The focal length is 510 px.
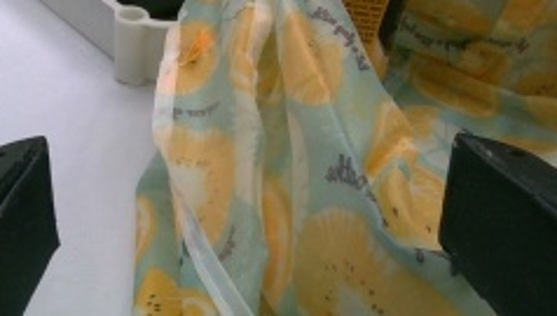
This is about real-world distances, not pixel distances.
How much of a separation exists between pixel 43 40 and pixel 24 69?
0.027m

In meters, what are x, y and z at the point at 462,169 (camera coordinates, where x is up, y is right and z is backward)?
(-0.002, 0.030, -0.091)

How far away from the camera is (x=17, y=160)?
0.257 ft

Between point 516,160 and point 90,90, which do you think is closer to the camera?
point 516,160

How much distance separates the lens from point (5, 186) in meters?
0.074

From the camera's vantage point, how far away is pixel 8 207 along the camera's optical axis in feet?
0.241

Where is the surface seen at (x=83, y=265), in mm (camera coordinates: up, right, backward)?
(-38, -69, -173)

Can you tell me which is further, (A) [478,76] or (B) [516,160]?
(A) [478,76]

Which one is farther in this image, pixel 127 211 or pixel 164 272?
pixel 127 211

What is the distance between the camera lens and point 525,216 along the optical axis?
0.078 m

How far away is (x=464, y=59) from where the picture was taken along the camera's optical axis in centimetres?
25.9

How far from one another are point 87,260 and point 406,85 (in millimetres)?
176

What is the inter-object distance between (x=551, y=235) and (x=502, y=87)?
201 millimetres

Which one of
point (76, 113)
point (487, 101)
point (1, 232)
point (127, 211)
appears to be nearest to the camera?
point (1, 232)

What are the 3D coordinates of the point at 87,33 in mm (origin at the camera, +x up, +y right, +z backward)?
(67, -103, -261)

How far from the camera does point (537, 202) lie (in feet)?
0.246

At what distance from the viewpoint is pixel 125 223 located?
0.190 m

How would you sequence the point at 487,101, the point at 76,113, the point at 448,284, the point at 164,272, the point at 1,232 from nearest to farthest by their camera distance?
the point at 1,232 < the point at 448,284 < the point at 164,272 < the point at 76,113 < the point at 487,101

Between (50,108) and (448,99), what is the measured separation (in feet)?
0.629

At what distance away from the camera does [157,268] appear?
0.157 m

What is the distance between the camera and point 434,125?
0.825 ft

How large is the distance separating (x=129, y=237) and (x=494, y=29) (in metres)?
0.186

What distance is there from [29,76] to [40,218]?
179 mm
